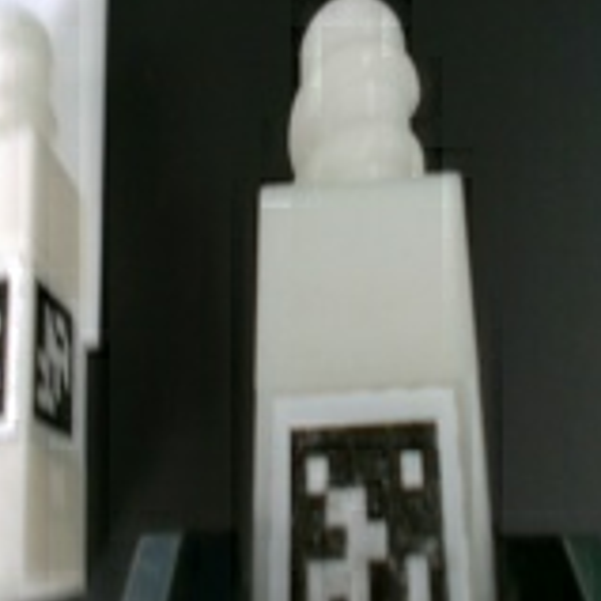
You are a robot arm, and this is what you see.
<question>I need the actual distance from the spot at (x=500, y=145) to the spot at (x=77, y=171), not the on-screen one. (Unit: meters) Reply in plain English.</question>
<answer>My estimate is 0.130 m.</answer>
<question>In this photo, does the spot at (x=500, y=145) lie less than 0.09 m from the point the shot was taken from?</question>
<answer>Nope</answer>
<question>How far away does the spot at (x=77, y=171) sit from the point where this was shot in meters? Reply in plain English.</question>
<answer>It's about 0.188 m away.</answer>
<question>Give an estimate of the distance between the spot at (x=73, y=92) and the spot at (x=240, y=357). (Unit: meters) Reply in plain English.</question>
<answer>Estimated: 0.077 m.</answer>
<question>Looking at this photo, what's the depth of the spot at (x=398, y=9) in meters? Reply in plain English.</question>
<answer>0.190 m, roughly.</answer>
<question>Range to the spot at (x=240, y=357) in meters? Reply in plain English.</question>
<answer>Around 0.169 m.</answer>
